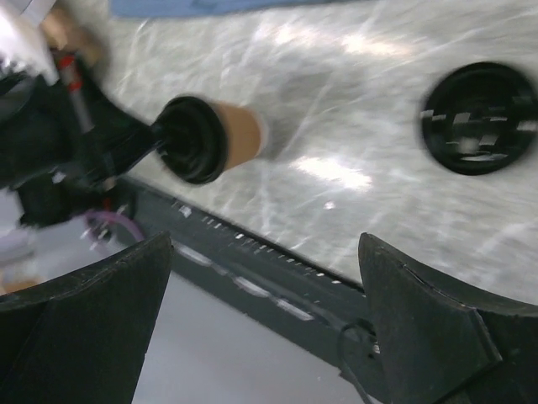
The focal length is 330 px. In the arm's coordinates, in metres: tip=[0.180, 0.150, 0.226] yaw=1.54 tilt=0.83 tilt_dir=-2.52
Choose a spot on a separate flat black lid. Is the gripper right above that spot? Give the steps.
Separate flat black lid: pixel (479, 118)
Where the gripper would land: (396, 173)
Offset right in the picture ≈ 0.066 m
Offset up in the picture ≈ 0.053 m
Picture right, in the arm's axes = (cos(yaw), sin(yaw)) = (cos(1.54), sin(1.54)) = (0.031, 1.000)
Picture up, in the arm's axes = (-sin(yaw), cos(yaw)) = (-1.000, 0.031)
Move = offset right × picture right + offset up × picture up = 0.066 × (0.031, 1.000) + 0.053 × (-1.000, 0.031) = (-0.051, 0.068) m
Target = tip + move = (0.180, 0.150) + (-0.051, 0.068) = (0.129, 0.218) m
Length of the move = √((-0.051)² + 0.068²) = 0.085 m
Lined up (within 0.02 m)? 0.085 ≥ 0.02, so no
